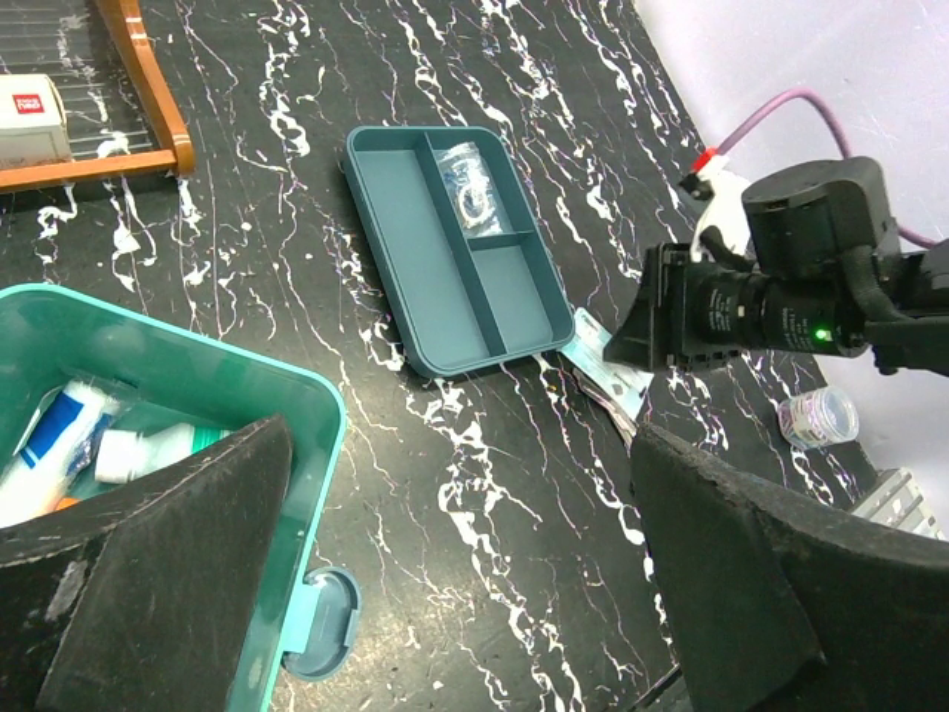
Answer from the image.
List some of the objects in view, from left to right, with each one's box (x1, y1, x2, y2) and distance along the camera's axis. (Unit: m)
1. green plastic bin: [0, 285, 345, 712], 0.274 m
2. white cardboard box: [0, 74, 71, 169], 0.320 m
3. blue and white tube: [0, 380, 120, 528], 0.297 m
4. wooden rack: [0, 0, 196, 191], 0.351 m
5. white bottle: [95, 423, 230, 484], 0.309 m
6. teal divided tray: [344, 126, 574, 377], 0.487 m
7. clear plastic bag: [436, 142, 512, 237], 0.511 m
8. clear plastic jar: [777, 386, 859, 449], 0.601 m

